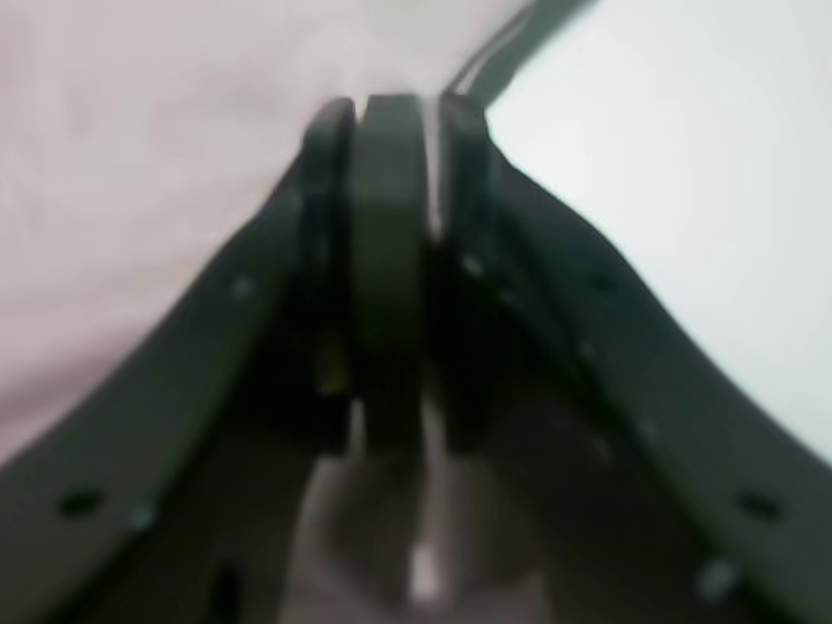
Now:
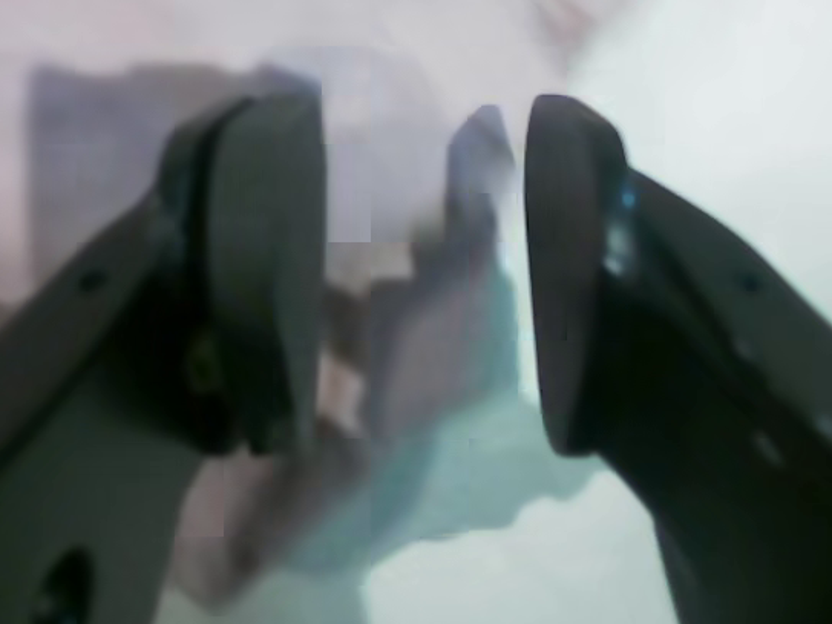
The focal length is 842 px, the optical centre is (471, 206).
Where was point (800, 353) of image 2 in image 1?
on the gripper
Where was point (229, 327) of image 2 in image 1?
on the gripper
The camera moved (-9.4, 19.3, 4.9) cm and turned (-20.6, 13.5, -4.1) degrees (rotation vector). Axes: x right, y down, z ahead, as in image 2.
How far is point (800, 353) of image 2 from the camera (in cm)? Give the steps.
Same point in image 1: it moves with the camera, so can't triangulate
Estimated depth ~ 6.8 cm
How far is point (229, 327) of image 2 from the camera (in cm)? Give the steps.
Same point in image 1: it moves with the camera, so can't triangulate
Estimated depth ~ 8.2 cm
